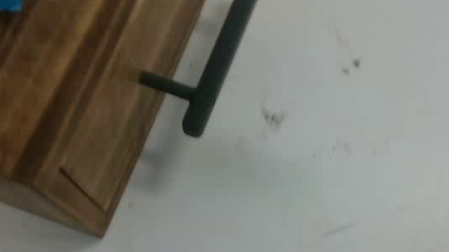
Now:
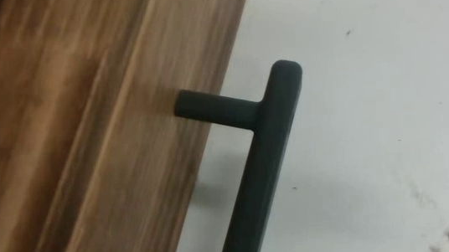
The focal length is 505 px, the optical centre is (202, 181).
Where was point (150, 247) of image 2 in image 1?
[174, 31]
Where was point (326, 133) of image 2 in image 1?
out of view
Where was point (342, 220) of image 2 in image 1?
[292, 50]
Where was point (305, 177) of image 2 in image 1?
[272, 22]
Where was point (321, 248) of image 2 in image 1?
[276, 64]
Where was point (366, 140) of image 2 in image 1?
[313, 4]
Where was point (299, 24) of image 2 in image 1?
out of view
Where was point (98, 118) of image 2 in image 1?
out of view
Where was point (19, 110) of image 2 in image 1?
out of view
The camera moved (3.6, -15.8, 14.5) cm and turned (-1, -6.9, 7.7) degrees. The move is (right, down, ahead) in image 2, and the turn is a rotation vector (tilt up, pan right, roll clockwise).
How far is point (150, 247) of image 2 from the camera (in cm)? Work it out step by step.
Same point in image 1: (174, 31)
Lens distortion: small
With the camera's turn undone = (174, 31) rotated by (1, 6.9, -7.7) degrees = (214, 23)
Parallax in y = 23 - 247 = -224 px
Pixels from centre = 23 - 181 = -158 px
Depth = (focal length * move down - pixels from centre * move ahead) / parallax = (505 * (-15.8) - (-158) * 14.5) / (-224) = (-7979 - (-2291)) / (-224) = -5688 / (-224) = 25.4 cm
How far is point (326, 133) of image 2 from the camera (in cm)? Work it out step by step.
Same point in image 1: out of view, so can't triangulate
Depth by eye: about 30.1 cm
